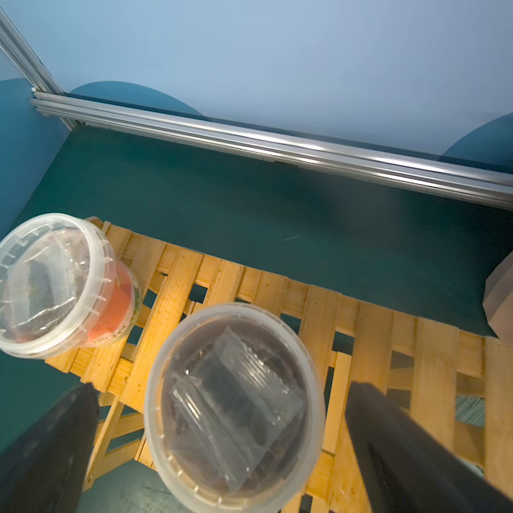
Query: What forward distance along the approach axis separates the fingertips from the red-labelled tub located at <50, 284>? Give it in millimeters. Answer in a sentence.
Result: Counting only the direction the gripper points, the red-labelled tub located at <50, 284> is ahead of the jaw tips by 57 mm.
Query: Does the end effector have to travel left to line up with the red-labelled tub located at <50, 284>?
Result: Yes
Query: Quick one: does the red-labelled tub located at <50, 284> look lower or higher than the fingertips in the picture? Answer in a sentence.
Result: The red-labelled tub located at <50, 284> is higher in the picture.
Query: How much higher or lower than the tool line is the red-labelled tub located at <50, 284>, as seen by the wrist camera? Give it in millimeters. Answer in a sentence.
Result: To bring the jaws onto the red-labelled tub located at <50, 284> vertically in the wrist view, the gripper should travel 5 mm up.
